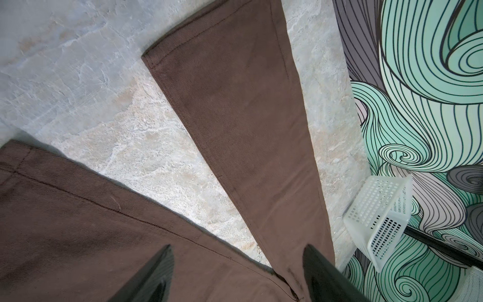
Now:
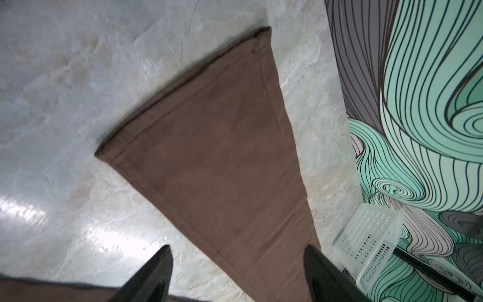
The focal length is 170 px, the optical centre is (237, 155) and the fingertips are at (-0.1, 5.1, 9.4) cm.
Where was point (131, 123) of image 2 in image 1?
[169, 37]
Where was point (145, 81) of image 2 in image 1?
[178, 5]
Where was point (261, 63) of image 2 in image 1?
[272, 7]
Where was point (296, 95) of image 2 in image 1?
[301, 44]
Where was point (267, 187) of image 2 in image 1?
[277, 133]
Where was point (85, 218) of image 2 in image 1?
[128, 121]
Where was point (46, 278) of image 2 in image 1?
[96, 171]
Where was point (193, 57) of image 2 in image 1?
out of view
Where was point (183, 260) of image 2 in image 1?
[204, 189]
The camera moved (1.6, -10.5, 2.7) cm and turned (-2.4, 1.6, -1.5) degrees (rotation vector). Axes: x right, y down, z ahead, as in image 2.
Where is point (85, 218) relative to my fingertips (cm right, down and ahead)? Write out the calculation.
Match in image 1: (128, 121)
Lens distortion: small
Without the rotation = (128, 121) rotated by (2.4, -1.6, 1.5) degrees = (121, 110)
Disparity in y = 110 - 218 = -108 px
Pixels from centre = 110 - 155 = -45 px
Depth = (focal length * move down - pixels from centre * move ahead) / disparity = (170 * (-10.5) - (-45) * 2.7) / (-108) = (-1785 - (-121.5)) / (-108) = -1663.5 / (-108) = 15.4 cm
Right of the camera ≈ -13.9 cm
Down from the camera ≈ 5.4 cm
From the fingertips = (right, down, depth) - fingertips = (-13.9, 5.4, 15.4) - (-0.1, 5.1, 9.4) = (-13.8, 0.3, 6.0) cm
If I closed now, would that point be between the fingertips? no
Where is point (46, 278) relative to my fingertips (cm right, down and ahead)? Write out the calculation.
Match in image 1: (96, 171)
Lens distortion: small
Without the rotation = (96, 171) rotated by (2.4, -1.6, 1.5) degrees = (88, 160)
Disparity in y = 160 - 278 = -118 px
Pixels from centre = 160 - 155 = 5 px
Depth = (focal length * move down - pixels from centre * move ahead) / disparity = (170 * (-10.5) - 5 * 2.7) / (-118) = (-1785 - 13.5) / (-118) = -1798.5 / (-118) = 15.2 cm
Right of the camera ≈ -17.3 cm
Down from the camera ≈ 10.4 cm
From the fingertips = (right, down, depth) - fingertips = (-17.3, 10.4, 15.2) - (-0.1, 5.1, 9.4) = (-17.2, 5.3, 5.8) cm
If I closed now, would that point be between the fingertips? no
